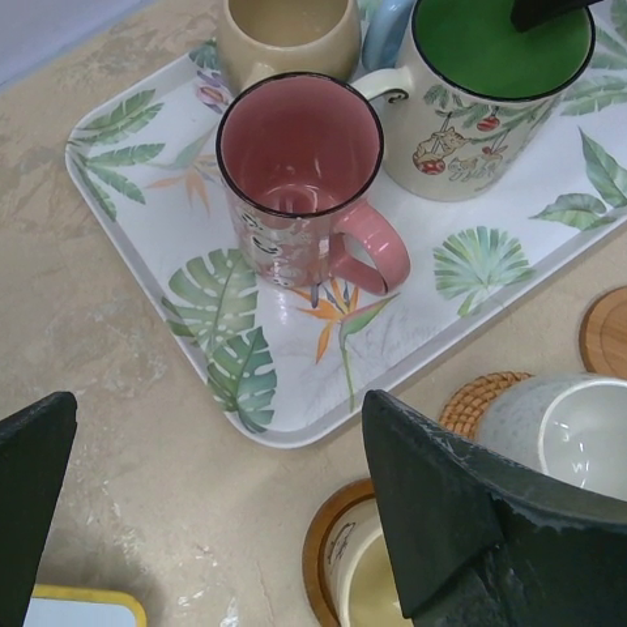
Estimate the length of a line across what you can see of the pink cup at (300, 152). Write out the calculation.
Actual span: about 12.8 cm
Opposite edges: (284, 73), (327, 278)
Apparent span = sqrt((327 - 284)^2 + (278 - 73)^2) = 209 px
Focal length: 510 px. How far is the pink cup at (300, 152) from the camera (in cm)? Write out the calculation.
Depth = focal length * actual span / apparent span = 510 * 12.8 / 209 = 31.2 cm
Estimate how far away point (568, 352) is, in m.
0.349
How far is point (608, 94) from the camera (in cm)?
39.6
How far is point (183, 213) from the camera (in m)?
0.389
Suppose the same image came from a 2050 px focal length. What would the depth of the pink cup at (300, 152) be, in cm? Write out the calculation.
Depth = focal length * actual span / apparent span = 2050 * 12.8 / 209 = 125.6 cm
